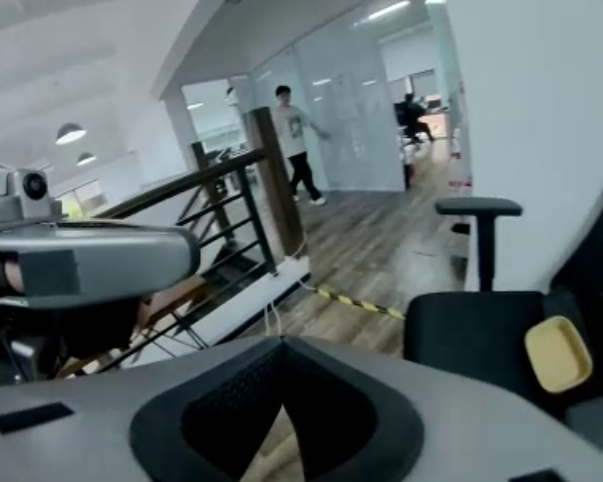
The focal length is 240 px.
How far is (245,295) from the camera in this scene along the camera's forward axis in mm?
1732

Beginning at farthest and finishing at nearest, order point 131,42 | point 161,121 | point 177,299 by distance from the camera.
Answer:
point 161,121
point 131,42
point 177,299

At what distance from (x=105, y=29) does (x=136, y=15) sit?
48.10 inches

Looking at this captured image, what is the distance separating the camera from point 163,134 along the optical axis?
3.459m

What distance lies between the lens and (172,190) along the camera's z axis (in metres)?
1.196

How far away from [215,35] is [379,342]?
4255 millimetres

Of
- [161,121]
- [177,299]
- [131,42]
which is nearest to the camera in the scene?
[177,299]

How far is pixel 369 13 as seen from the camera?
204.4 centimetres

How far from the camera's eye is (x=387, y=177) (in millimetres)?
3094

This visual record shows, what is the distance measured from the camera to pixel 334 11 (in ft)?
7.225

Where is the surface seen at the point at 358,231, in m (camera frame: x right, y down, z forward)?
(0.572, -0.091, 2.378)

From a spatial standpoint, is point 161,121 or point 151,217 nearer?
point 151,217

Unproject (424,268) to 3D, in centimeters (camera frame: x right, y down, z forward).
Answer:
(87.4, 20.2, 163.9)

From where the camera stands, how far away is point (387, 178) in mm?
3107

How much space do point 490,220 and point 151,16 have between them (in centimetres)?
306.1

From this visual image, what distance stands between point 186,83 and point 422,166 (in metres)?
4.133

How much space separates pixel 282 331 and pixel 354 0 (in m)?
3.435

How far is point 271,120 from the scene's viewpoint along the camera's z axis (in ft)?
4.925

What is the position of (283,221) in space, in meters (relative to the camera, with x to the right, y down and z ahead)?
(-0.131, -0.142, 1.787)

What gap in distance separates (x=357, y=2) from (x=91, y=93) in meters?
5.205

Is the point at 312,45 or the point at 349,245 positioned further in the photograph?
the point at 312,45

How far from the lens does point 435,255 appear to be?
5.670 feet

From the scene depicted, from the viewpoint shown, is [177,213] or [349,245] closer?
[349,245]
